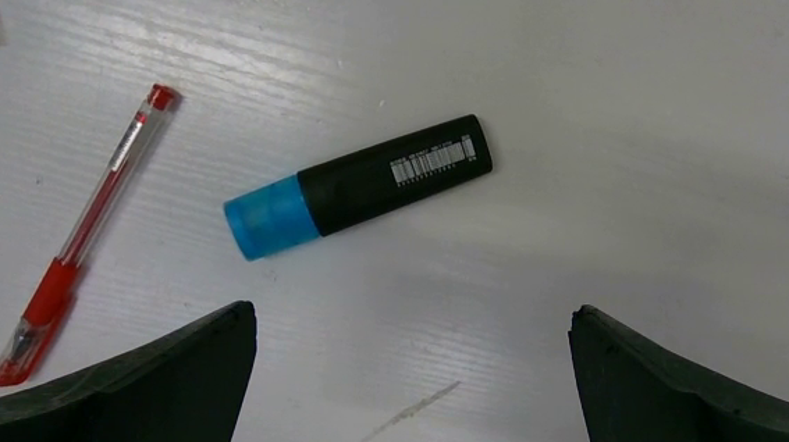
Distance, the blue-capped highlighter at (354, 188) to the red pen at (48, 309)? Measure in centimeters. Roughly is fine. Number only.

14

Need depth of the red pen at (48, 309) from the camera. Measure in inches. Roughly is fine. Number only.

9

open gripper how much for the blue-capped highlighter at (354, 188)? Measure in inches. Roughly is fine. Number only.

1

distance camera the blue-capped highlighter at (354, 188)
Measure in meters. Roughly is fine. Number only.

0.21

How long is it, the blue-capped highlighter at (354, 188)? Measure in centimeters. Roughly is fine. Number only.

10

